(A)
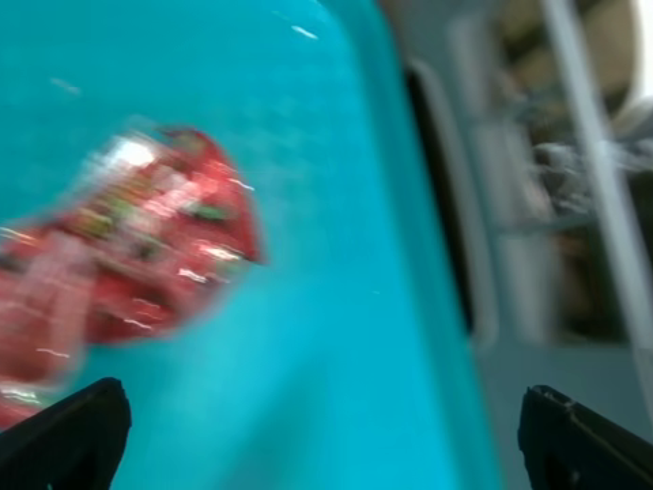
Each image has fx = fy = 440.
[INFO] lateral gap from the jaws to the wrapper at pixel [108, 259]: 69 mm to the left
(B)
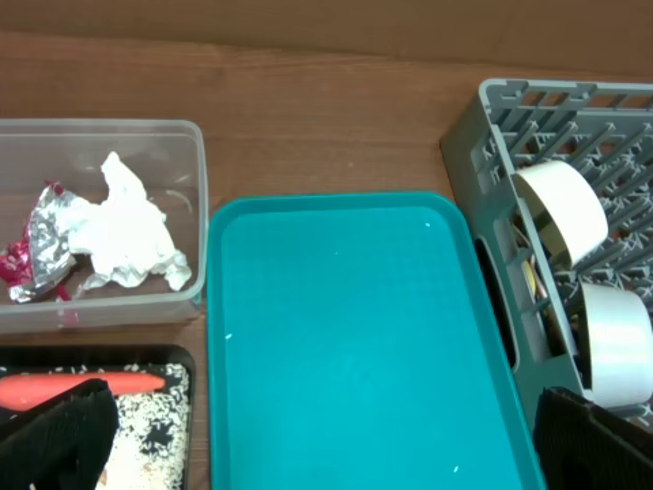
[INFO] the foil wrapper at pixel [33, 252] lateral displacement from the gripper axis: 279 mm to the left
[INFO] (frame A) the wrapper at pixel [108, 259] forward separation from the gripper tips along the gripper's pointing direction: 55 mm
